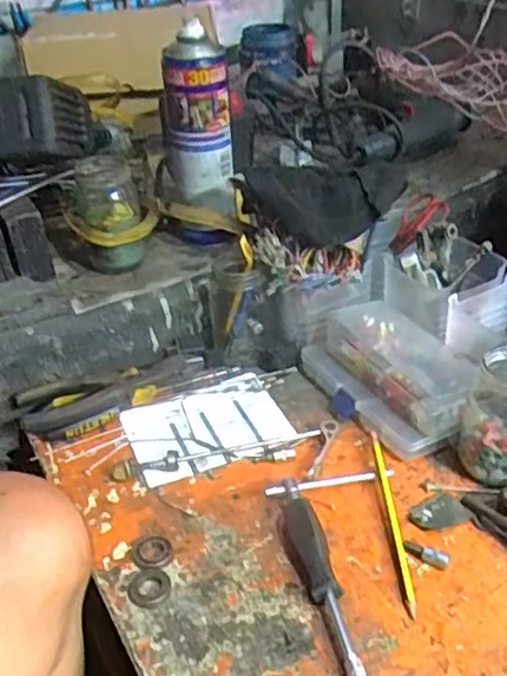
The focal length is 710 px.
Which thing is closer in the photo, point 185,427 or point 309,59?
point 185,427

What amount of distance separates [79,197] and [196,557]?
38.4 centimetres

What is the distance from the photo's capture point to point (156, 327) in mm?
735

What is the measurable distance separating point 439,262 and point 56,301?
15.23 inches

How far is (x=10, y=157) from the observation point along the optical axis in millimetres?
702

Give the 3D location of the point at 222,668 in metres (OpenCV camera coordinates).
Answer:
(-0.021, 0.217, 0.455)

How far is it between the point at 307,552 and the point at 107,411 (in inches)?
9.68

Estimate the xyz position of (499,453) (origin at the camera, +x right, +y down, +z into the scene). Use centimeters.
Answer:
(19.5, 9.2, 55.2)

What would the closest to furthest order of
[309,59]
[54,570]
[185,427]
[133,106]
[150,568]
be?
1. [54,570]
2. [150,568]
3. [185,427]
4. [133,106]
5. [309,59]

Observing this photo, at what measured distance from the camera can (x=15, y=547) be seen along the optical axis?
42.2cm

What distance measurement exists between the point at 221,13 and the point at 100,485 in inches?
40.97

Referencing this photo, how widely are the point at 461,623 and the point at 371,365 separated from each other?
250mm

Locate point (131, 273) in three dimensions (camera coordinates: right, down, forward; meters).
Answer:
(-0.126, -0.067, 0.742)

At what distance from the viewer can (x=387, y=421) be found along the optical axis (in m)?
0.624

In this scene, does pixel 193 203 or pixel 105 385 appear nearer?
pixel 105 385

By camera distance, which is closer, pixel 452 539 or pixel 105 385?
pixel 452 539

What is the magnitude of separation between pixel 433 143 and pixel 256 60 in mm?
344

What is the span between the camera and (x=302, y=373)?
0.719 m

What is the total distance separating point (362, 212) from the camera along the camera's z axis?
26.57 inches

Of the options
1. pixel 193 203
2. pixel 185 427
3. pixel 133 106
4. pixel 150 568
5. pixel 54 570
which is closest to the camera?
pixel 54 570

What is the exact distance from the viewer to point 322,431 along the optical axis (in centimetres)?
62.4

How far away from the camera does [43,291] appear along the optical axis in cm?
68.8

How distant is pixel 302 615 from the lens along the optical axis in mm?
484
